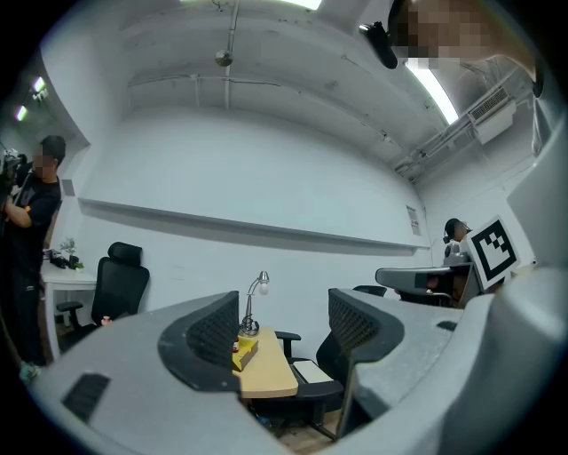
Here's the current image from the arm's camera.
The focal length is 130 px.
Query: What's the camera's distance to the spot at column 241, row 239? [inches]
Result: 45.5
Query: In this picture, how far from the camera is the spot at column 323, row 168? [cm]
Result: 153.0
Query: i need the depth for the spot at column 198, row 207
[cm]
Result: 97.6
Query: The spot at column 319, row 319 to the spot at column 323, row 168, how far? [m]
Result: 1.666
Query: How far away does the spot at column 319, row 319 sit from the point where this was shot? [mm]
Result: 1129
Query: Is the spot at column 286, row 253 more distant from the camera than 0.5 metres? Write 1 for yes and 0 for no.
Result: 1
